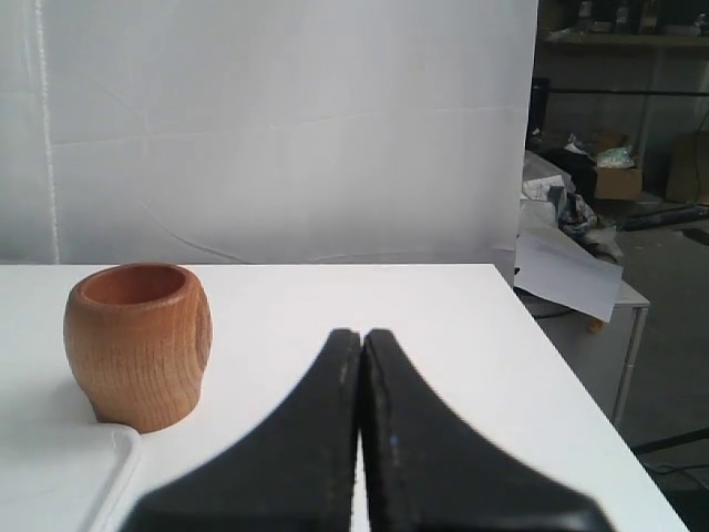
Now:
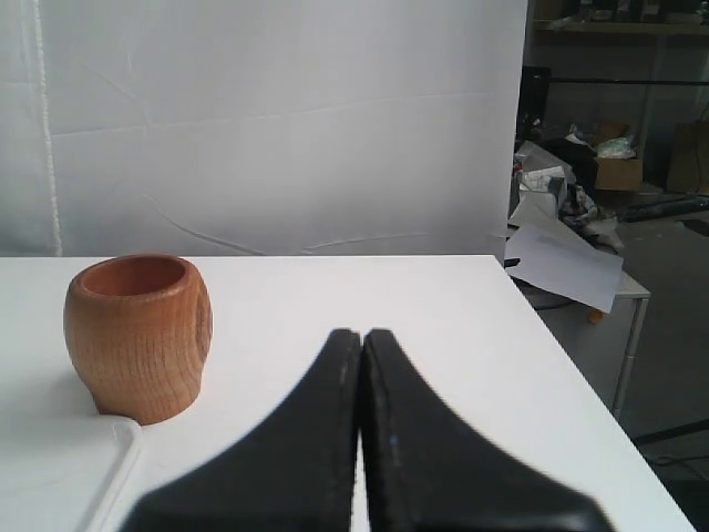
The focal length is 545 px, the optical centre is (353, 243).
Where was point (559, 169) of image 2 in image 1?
[559, 178]
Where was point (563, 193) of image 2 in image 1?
[562, 202]
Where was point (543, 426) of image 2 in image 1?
[542, 434]
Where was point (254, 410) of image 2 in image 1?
[253, 419]
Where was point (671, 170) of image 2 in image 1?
[670, 179]
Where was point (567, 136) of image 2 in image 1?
[567, 146]
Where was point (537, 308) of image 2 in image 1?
[537, 317]
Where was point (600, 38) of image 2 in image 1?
[599, 48]
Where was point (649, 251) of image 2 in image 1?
[649, 260]
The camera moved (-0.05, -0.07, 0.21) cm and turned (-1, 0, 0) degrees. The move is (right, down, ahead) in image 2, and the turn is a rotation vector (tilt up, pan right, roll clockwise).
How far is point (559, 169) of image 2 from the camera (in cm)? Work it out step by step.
In image 1: (559, 178)
Lens distortion: small
Corrected for the turn = (559, 178) rotated by (1, 0, 0) degrees = (559, 168)
Parallax in y = 168 - 169 = -1 px, too small to triangulate
Depth by eye: about 280.4 cm
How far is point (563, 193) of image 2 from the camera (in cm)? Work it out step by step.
In image 1: (562, 202)
Lens distortion: small
Corrected for the turn = (562, 202) rotated by (1, 0, 0) degrees = (562, 192)
Parallax in x = 562 - 563 = -1 px, too small to triangulate
Depth by eye: about 276.0 cm
